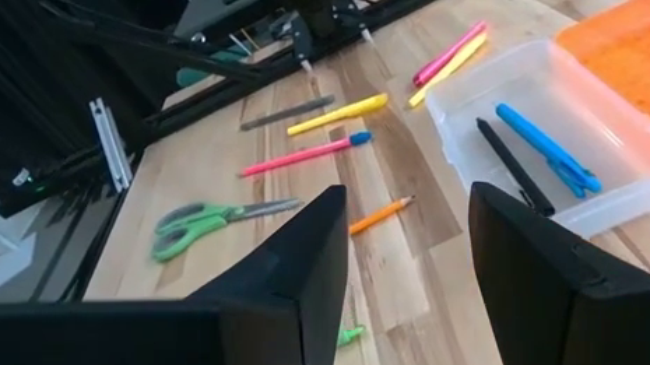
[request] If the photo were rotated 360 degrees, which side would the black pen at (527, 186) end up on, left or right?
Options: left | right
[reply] right
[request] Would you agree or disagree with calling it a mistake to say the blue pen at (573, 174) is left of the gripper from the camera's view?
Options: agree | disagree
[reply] agree
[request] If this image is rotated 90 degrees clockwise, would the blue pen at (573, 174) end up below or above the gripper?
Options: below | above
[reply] below
